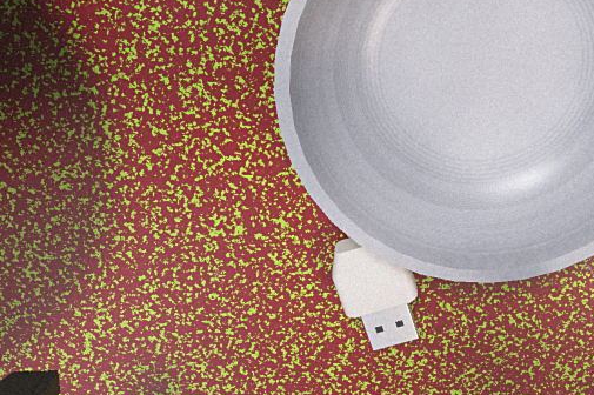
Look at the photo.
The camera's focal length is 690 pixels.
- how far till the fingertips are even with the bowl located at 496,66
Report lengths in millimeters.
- around 38mm
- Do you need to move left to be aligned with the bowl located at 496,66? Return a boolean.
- false
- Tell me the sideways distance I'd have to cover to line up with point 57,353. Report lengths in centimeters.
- left by 7.5cm
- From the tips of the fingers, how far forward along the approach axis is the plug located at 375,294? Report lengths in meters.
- around 0.034m
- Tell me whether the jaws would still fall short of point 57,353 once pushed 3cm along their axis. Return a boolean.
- true
